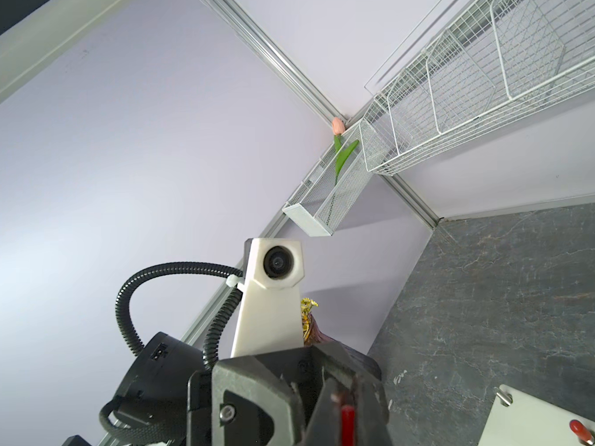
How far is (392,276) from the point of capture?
0.831 m

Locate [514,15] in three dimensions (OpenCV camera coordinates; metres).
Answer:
(0.304, -0.272, 0.379)

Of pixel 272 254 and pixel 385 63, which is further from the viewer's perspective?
pixel 385 63

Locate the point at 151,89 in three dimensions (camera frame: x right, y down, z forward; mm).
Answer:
(-320, -280, 740)

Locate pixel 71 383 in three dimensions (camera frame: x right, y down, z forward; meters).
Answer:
(-0.434, 0.295, 0.656)

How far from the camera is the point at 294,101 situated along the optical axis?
824 mm

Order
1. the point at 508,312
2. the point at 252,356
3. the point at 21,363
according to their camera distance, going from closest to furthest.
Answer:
the point at 252,356
the point at 508,312
the point at 21,363

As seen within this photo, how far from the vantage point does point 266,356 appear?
15.8cm

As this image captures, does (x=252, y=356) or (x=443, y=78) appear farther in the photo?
(x=443, y=78)

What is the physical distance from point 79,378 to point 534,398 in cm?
78.4

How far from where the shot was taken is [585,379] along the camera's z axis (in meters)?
0.326

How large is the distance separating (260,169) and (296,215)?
158 millimetres

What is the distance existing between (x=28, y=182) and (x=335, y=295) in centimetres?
67.8

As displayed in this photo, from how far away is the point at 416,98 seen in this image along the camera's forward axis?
0.607 meters

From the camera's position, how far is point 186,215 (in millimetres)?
732

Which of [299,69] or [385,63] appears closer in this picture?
[385,63]

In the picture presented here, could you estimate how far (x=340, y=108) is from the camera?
0.802m

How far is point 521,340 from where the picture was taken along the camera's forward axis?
42.6 cm

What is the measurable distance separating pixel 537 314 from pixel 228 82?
808 millimetres

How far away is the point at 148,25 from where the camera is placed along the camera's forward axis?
751 millimetres

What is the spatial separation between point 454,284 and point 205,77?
29.53 inches

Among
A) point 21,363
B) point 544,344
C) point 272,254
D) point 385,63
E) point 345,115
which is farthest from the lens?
point 345,115

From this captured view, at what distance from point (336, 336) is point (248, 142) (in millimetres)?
517
